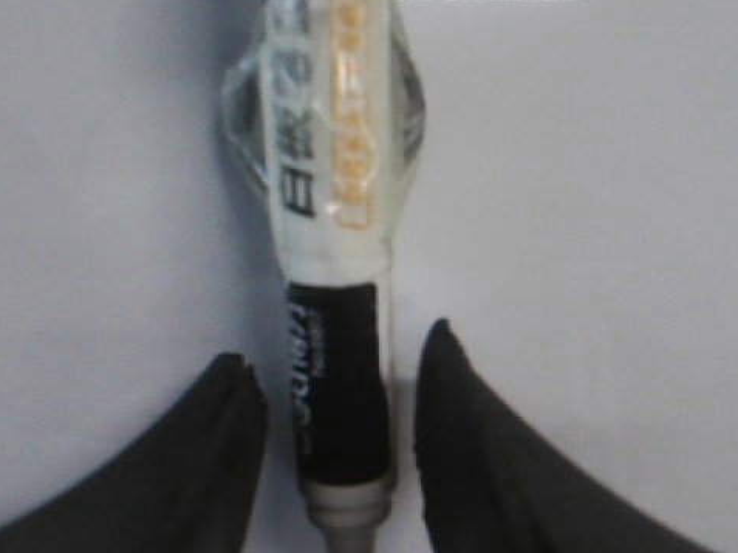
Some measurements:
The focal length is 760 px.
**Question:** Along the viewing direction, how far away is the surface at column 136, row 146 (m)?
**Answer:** 0.108

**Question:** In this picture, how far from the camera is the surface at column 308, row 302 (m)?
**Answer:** 0.095

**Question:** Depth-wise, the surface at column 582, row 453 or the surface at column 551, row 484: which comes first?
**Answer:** surface at column 551, row 484

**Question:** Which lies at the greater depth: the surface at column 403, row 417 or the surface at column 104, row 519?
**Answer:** surface at column 403, row 417

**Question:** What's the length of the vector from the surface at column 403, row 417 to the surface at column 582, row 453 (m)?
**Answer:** 0.033

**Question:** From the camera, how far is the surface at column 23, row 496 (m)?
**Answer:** 0.125

